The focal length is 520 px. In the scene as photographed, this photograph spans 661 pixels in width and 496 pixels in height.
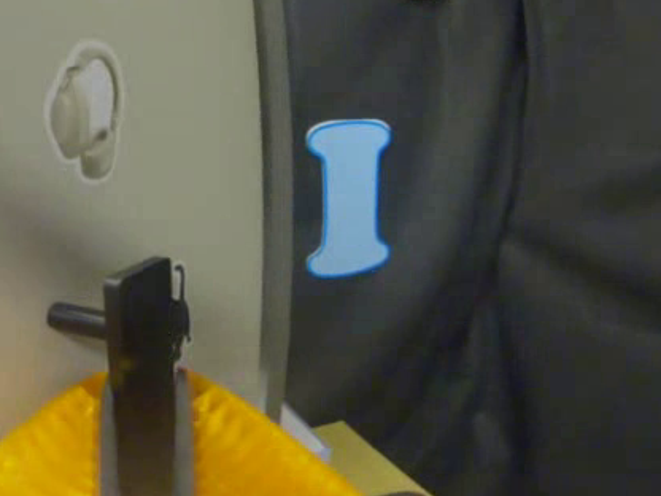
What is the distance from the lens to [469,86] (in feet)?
2.962

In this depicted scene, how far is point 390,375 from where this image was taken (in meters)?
1.071

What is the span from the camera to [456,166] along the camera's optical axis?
3.056 ft

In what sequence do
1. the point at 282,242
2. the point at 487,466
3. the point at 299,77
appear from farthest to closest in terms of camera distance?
the point at 487,466, the point at 299,77, the point at 282,242

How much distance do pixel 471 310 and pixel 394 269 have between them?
0.271 meters

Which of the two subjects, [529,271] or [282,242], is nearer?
[282,242]

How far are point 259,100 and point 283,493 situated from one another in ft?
0.892

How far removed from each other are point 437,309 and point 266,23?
2.792 feet

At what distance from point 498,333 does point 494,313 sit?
5.4cm

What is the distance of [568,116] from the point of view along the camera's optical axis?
877 mm

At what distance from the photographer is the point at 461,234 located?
98.1cm

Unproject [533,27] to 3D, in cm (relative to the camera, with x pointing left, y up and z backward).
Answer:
(-45.5, 46.1, -89.9)

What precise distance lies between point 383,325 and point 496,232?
311mm

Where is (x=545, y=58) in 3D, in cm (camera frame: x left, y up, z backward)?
(-46.3, 38.4, -89.4)

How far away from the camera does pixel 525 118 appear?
0.964 metres

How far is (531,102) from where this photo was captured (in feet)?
3.099

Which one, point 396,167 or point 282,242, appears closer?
point 282,242

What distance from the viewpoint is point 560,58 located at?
867mm

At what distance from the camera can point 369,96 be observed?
2.795ft

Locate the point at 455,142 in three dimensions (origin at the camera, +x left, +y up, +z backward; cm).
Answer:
(-24.3, 20.9, -92.2)

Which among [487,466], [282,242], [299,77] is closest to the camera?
[282,242]

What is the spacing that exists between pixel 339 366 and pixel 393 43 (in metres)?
0.690
